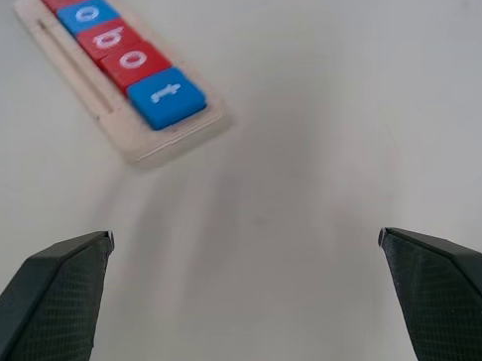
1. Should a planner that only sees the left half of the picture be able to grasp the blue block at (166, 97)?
Yes.
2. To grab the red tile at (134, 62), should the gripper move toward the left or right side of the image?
Left.
